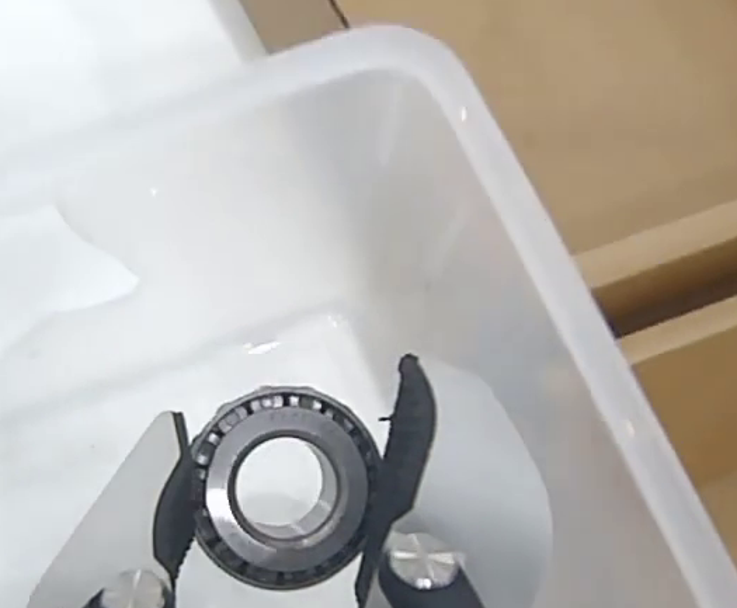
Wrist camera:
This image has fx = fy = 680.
Query: how far away is pixel (440, 229) from the camera in this shot
In m, please. Tell me briefly.
Result: 0.147 m or so.
Query: In this picture, how far from the camera is pixel (145, 364) in m? Tell me briefly.
Result: Around 0.202 m.
Query: How far back from the lens is pixel (616, 306) in m? Tell me briefly.
Result: About 0.156 m from the camera.
